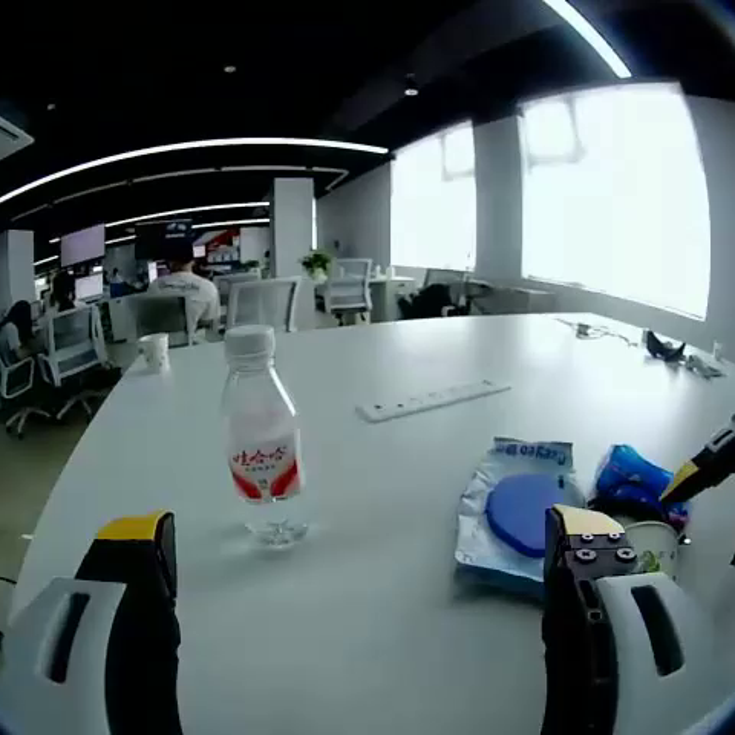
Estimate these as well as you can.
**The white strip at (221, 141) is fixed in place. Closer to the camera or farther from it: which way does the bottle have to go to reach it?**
farther

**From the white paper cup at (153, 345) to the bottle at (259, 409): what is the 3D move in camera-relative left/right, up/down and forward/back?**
right 15.2 inches; down 3.7 inches; back 17.3 inches

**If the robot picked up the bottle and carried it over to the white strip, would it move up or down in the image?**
up

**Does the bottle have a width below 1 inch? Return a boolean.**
false

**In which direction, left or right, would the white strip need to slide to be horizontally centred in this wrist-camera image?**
right

